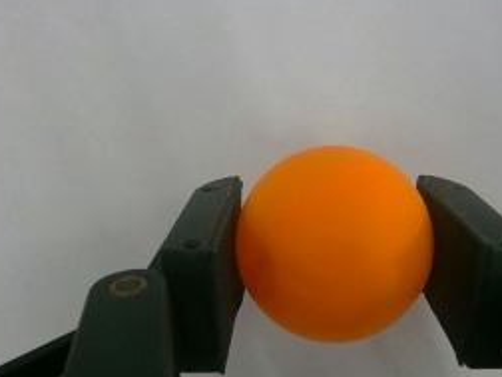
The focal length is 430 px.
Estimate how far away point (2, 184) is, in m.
0.133
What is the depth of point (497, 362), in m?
0.081
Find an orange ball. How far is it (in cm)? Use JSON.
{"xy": [335, 236], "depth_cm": 8.6}
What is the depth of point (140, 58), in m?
0.131
